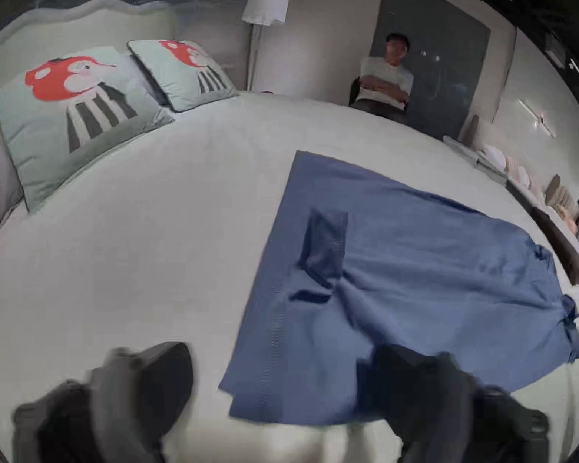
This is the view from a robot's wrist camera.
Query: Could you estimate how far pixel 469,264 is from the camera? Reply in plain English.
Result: Along the camera's viewing axis, pixel 469,264 is 17.6 cm out.
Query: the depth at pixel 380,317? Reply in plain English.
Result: Looking through the camera, pixel 380,317 is about 12.8 cm away.
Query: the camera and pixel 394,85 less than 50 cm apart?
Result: Nope.
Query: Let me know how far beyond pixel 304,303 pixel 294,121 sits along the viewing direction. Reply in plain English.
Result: The extra depth of pixel 294,121 over pixel 304,303 is 38.0 cm.
